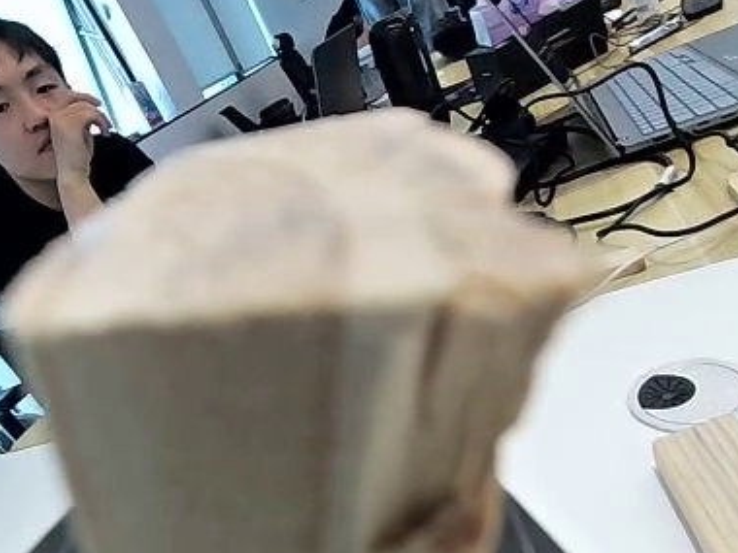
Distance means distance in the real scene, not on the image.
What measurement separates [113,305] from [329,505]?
25mm

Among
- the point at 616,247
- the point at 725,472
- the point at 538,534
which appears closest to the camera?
the point at 538,534

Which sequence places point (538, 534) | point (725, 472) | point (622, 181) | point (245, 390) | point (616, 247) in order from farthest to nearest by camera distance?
point (622, 181)
point (616, 247)
point (725, 472)
point (538, 534)
point (245, 390)

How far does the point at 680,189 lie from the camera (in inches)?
21.83

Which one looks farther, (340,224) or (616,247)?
(616,247)

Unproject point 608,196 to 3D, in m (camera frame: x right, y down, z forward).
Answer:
(0.222, -0.070, 0.604)

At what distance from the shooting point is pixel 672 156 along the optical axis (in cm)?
62.3

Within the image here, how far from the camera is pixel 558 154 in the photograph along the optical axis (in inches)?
29.57

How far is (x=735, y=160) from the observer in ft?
1.832

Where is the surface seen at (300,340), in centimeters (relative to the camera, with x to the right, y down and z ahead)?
(-0.5, 0.5, 4.6)

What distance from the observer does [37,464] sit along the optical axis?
569 mm

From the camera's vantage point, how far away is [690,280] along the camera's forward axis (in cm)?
41.3

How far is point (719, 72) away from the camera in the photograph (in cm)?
73.2

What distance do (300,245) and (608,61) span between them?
3.676 ft

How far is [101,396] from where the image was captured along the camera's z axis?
0.045m

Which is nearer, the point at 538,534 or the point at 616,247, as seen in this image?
the point at 538,534

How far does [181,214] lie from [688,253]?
469mm

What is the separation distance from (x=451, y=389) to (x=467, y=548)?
0.015 metres

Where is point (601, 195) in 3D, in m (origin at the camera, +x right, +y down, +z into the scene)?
(0.219, -0.074, 0.617)

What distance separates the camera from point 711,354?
34.3cm

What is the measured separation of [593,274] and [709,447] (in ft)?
0.663

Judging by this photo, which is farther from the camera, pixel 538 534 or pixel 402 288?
pixel 538 534

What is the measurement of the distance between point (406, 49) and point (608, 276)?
2.429ft
